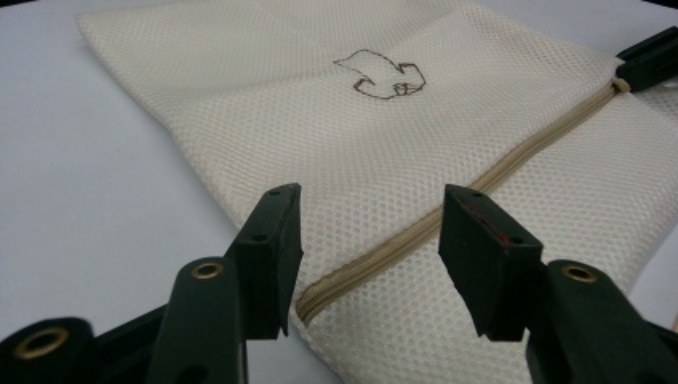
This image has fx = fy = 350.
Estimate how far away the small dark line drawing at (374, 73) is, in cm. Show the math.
Actual size ~ 7.2 cm
Opposite edges: (334, 61), (421, 89)
Apparent size = sqrt((421 - 334)**2 + (89 - 61)**2) = 91 px
Distance from the camera = focal length * actual size / apparent size = 350 * 7.2 / 91 = 27.7 cm
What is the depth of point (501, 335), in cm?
7.6
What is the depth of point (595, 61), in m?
0.27
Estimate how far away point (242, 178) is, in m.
0.19
